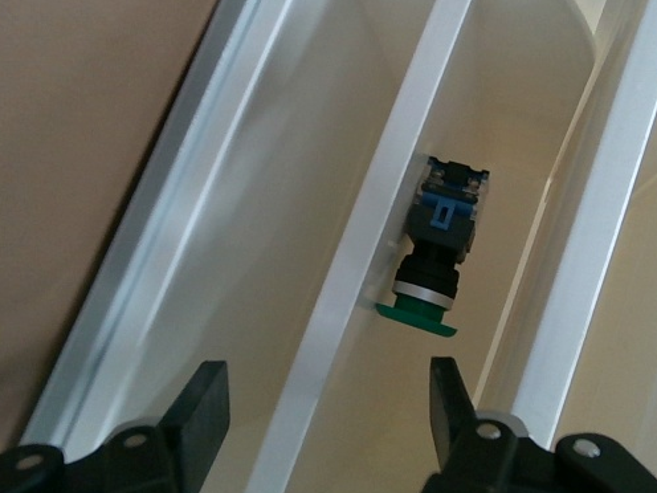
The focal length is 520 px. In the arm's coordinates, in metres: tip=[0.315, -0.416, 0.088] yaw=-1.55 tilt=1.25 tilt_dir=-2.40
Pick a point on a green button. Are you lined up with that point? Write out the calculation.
Green button: pixel (437, 248)
Spot straight below the gripper: (318, 376)
Error right in the image: about 0.084 m
Error up in the image: about -0.034 m (as if seen from straight overhead; perspective puts the point's pixel above the landing spot)
Image right, in the arm's axes = (cos(yaw), sin(yaw)) = (cos(-1.55), sin(-1.55)) = (0.021, -1.000)
Image up, in the arm's axes = (-sin(yaw), cos(yaw)) = (1.000, 0.021)
Move = error right * image right + error up * image up = 0.084 * (0.021, -1.000) + (-0.034) * (1.000, 0.021) = (-0.032, -0.085) m
New position = tip + move = (0.315, -0.416) + (-0.032, -0.085) = (0.283, -0.501) m
Distance to move = sqrt((-0.032)^2 + (-0.085)^2) = 0.091 m
Lined up (within 0.02 m)? 0.091 >= 0.02, so no
